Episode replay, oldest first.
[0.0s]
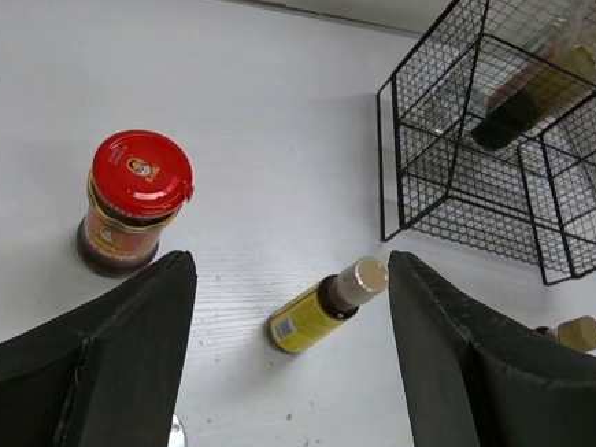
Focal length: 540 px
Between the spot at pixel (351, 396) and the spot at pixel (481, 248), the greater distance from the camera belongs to the spot at pixel (481, 248).
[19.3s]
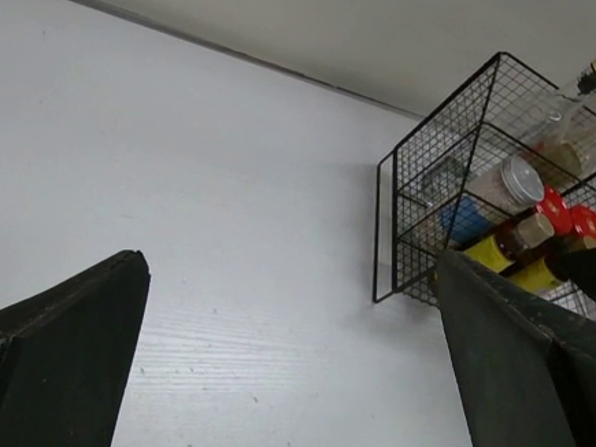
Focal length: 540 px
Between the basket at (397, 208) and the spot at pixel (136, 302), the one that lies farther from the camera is the basket at (397, 208).
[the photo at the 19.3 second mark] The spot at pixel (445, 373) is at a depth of 62.8 cm.
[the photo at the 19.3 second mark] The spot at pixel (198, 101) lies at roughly 63.7 cm from the camera.
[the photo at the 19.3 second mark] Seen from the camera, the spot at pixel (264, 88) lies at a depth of 70.7 cm.
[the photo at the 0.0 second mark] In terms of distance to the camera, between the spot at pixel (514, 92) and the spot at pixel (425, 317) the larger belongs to the spot at pixel (514, 92).
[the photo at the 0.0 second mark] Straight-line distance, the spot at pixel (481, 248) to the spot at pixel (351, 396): 26.7 cm.
